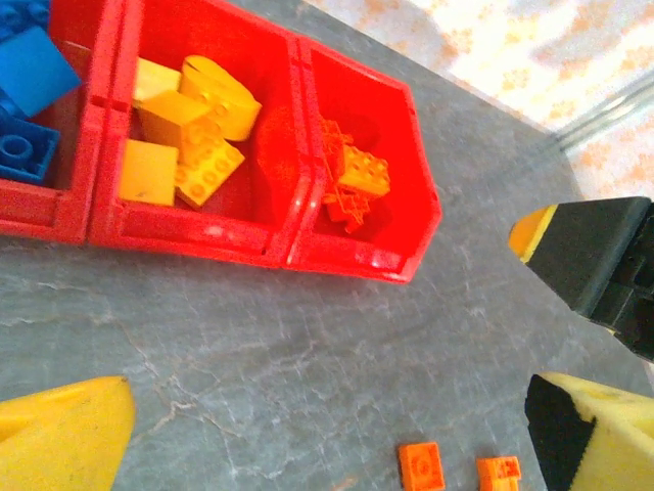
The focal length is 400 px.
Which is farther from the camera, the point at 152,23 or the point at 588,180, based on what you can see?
the point at 588,180

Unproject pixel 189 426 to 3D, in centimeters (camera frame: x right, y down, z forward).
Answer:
(-7.9, 10.7, 23.8)

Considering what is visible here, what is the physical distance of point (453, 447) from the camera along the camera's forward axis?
336 mm

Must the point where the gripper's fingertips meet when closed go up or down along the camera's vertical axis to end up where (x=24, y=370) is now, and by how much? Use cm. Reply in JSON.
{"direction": "down", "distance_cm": 3.0}

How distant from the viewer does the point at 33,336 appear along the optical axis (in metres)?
0.215

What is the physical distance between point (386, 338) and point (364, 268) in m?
0.071

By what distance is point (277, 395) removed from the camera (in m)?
0.274

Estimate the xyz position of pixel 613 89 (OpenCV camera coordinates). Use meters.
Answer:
(0.511, -0.275, 0.697)

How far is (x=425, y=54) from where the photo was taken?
0.602 m

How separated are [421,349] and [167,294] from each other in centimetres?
22.4

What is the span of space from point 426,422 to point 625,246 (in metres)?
0.215

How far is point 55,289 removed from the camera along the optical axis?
0.229 metres

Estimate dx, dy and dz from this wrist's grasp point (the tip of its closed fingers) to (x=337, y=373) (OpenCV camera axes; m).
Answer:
(0.011, 0.062, 0.212)

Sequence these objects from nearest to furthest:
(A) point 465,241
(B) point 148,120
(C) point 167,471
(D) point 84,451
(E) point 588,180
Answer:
(D) point 84,451
(C) point 167,471
(B) point 148,120
(A) point 465,241
(E) point 588,180

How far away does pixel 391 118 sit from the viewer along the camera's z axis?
0.376m

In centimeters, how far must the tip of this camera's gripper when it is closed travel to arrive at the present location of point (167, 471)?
18.1

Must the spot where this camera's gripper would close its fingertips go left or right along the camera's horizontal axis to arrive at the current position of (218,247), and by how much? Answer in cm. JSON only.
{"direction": "left", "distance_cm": 6.8}

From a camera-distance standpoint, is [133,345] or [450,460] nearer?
[133,345]

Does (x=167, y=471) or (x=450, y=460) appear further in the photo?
(x=450, y=460)

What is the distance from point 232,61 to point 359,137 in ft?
0.467

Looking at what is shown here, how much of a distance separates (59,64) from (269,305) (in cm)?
19.4

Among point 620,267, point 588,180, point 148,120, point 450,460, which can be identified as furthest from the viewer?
point 588,180

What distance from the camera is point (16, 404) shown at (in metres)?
0.077

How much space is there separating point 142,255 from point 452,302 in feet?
0.969

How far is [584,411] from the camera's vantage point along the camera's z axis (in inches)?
2.86

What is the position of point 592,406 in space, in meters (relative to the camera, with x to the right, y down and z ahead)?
(0.048, 0.029, 0.071)

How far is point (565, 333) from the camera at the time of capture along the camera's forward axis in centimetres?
50.2
